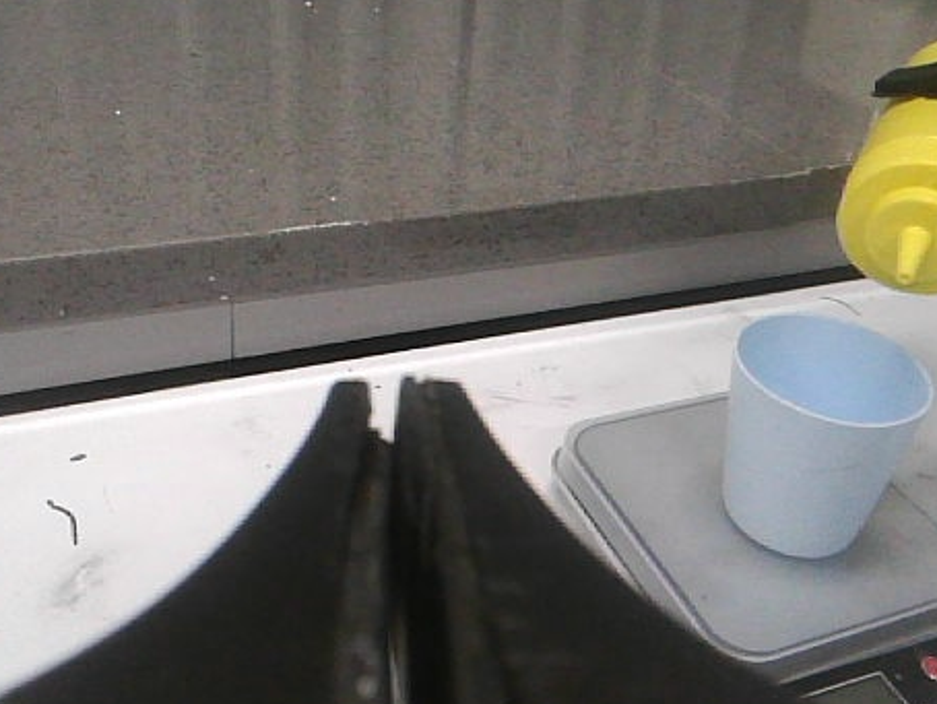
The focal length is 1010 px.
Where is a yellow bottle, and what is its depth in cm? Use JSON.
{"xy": [925, 215], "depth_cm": 39.9}
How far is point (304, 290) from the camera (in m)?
0.579
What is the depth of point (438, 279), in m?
0.612
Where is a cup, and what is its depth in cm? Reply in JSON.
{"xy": [824, 382], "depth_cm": 43.8}
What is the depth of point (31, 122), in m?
0.677
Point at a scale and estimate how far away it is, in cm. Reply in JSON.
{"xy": [888, 630], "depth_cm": 41.0}
